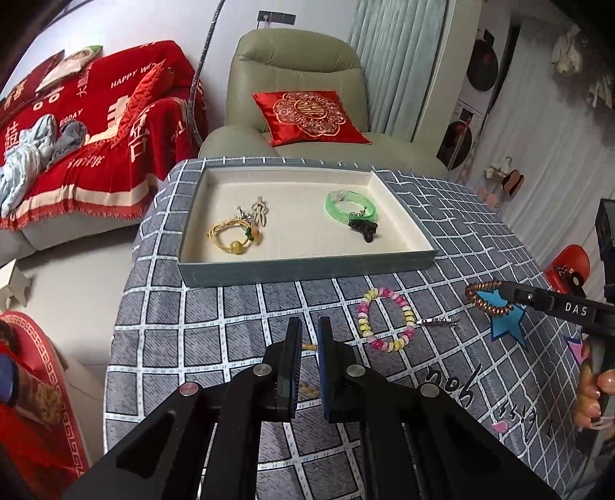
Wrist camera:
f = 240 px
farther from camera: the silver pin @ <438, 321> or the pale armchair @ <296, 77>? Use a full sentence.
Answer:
Ranking the silver pin @ <438, 321> and the pale armchair @ <296, 77> by depth, the farther comes out as the pale armchair.
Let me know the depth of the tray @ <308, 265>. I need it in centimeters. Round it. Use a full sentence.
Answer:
From the viewpoint of this photo, the tray @ <308, 265> is 23 cm away.
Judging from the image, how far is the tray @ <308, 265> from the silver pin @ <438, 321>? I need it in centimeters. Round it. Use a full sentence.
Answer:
Between the tray @ <308, 265> and the silver pin @ <438, 321>, the distance is 16 cm.
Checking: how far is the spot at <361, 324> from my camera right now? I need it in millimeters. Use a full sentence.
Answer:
The spot at <361, 324> appears at a camera distance of 218 mm.
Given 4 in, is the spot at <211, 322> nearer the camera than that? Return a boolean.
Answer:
false
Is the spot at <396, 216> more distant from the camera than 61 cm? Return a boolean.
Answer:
false
